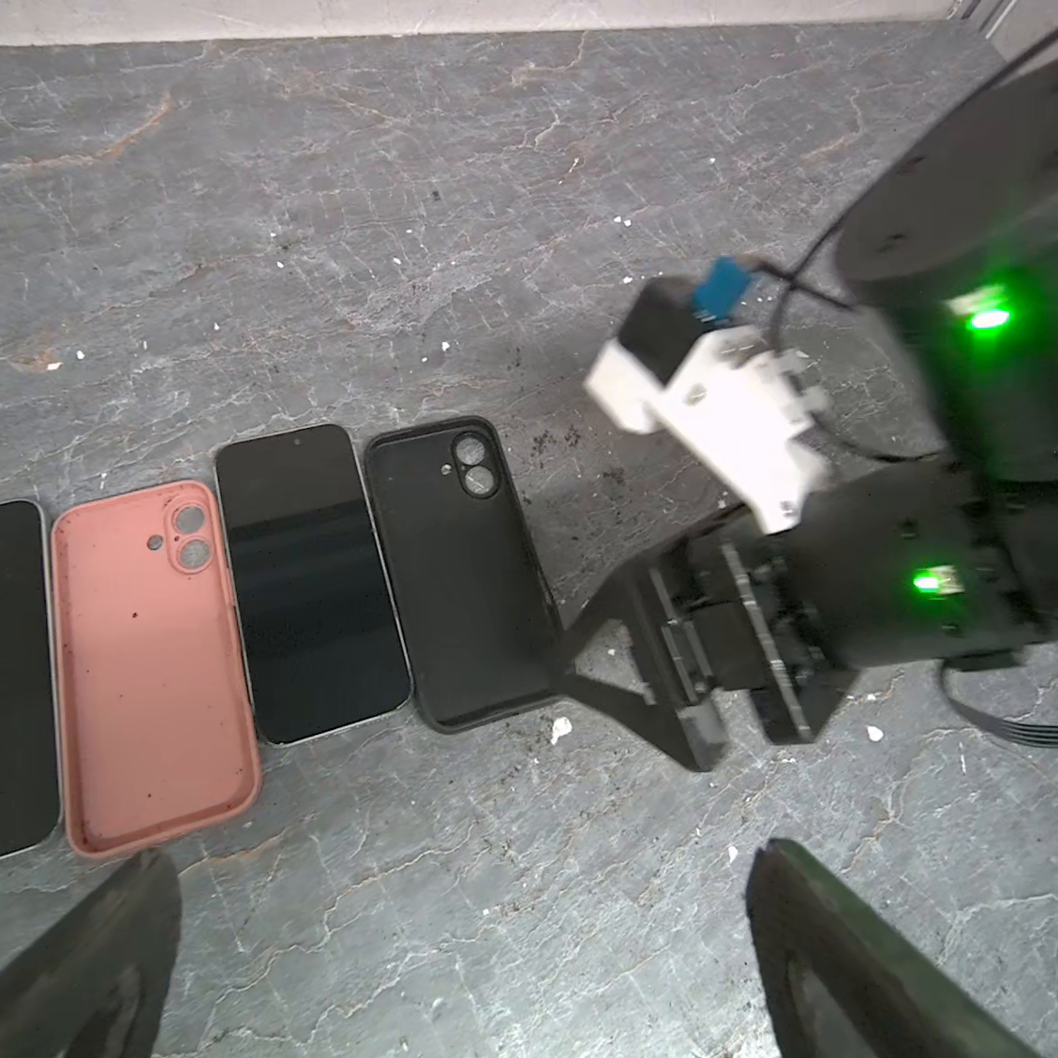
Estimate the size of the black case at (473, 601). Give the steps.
Actual size ≈ 15.4 cm
Endpoints: (434, 424), (500, 718)
Apparent size = √((500 - 434)² + (718 - 424)²) = 301 px
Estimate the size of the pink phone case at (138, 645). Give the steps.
Actual size ≈ 15.4 cm
Endpoints: (115, 496), (169, 839)
Apparent size = √((169 - 115)² + (839 - 496)²) = 347 px
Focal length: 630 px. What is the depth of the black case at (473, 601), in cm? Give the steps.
Distance = focal length × actual size / apparent size = 630 × 15.4 / 301 = 32.2 cm
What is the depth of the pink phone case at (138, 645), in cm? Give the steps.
Distance = focal length × actual size / apparent size = 630 × 15.4 / 347 = 28.0 cm
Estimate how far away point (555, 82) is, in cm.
50.2
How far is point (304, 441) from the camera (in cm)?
33.0
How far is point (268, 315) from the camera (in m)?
0.374
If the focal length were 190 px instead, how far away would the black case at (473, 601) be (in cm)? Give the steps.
Distance = focal length × actual size / apparent size = 190 × 15.4 / 301 = 9.7 cm
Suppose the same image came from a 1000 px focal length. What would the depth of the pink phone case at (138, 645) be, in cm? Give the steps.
Distance = focal length × actual size / apparent size = 1000 × 15.4 / 347 = 44.4 cm
